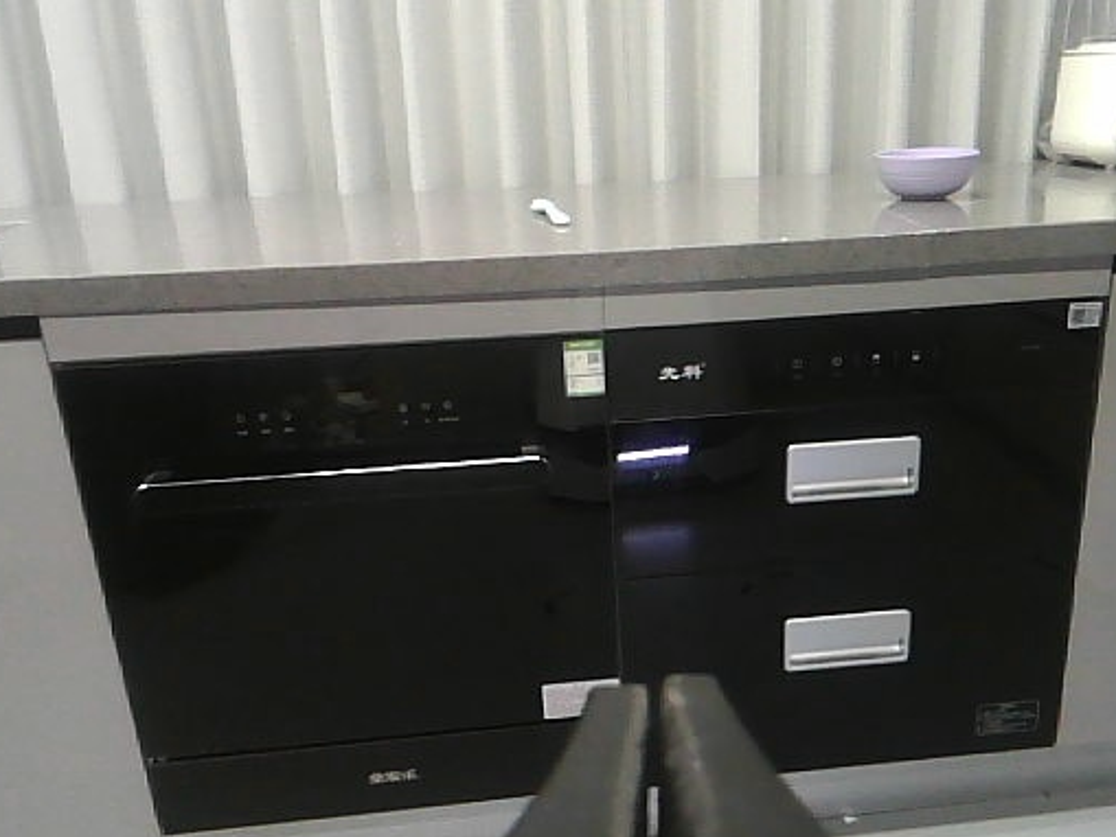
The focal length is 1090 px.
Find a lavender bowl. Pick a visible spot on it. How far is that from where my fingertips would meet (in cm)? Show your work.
Where the fingertips would meet: pixel (648, 753), depth ≈ 12.0 cm
Lavender bowl: pixel (921, 174), depth ≈ 137.8 cm
Ahead = object depth − fingertip depth = 137.8 − 12.0 = 125.8 cm
Right of the fingertips ≈ 34.7 cm
Down from the fingertips ≈ -41.9 cm
Straight-line distance = √(ahead² + right² + down²) = √(125.8² + 34.7² + (-41.9)²) = 137.1 cm
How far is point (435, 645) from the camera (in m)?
1.319
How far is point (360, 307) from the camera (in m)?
1.163
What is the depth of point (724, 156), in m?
1.778
